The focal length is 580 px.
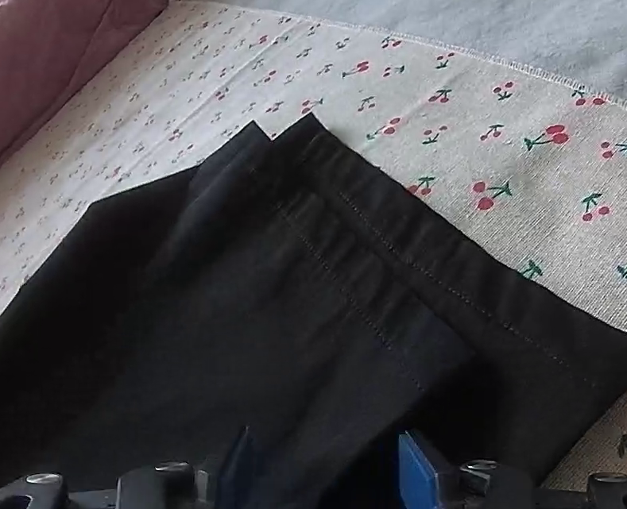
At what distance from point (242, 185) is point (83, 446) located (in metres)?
0.142

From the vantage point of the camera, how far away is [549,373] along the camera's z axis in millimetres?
139

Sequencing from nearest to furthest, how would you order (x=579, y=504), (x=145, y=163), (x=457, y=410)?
1. (x=579, y=504)
2. (x=457, y=410)
3. (x=145, y=163)

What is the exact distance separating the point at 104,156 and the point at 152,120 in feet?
0.174

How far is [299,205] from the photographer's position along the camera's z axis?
24.7cm

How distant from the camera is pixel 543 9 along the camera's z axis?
0.283 metres

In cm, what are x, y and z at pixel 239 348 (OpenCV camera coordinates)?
(-2.5, 3.2, 20.0)

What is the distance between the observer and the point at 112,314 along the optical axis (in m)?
0.275

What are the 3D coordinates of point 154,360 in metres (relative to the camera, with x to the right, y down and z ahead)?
(-0.062, 0.041, 0.221)

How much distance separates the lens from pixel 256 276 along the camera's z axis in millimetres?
219

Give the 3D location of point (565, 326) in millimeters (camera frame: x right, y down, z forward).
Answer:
(70, 19, 153)

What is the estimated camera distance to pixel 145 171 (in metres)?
0.395

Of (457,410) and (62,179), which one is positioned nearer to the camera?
(457,410)

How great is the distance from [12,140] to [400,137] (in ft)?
2.068

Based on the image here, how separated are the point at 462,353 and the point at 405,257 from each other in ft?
0.171

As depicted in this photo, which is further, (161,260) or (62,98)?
(62,98)

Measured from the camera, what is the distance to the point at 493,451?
130 mm

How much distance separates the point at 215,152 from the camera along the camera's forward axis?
0.320 metres

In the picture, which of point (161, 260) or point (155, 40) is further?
point (155, 40)

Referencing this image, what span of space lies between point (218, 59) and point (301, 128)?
0.713 feet

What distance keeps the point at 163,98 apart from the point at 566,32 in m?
0.342

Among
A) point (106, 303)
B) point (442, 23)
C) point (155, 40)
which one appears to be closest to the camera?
point (106, 303)

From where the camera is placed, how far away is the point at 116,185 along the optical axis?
0.413 metres
